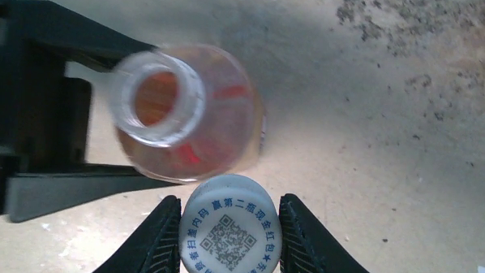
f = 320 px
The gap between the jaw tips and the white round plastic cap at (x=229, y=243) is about 1.0 cm.
